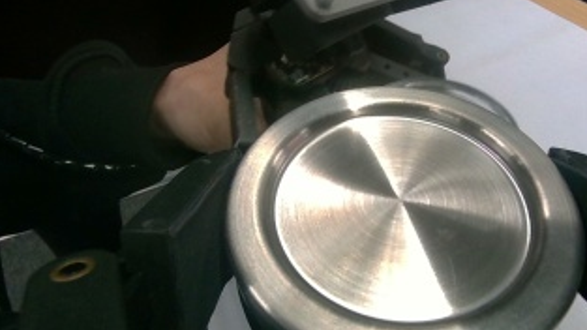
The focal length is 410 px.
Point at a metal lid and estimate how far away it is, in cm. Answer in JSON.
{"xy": [404, 222], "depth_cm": 7.5}
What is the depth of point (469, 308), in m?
0.065
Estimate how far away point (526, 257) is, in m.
0.070
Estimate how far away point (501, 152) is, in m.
0.083
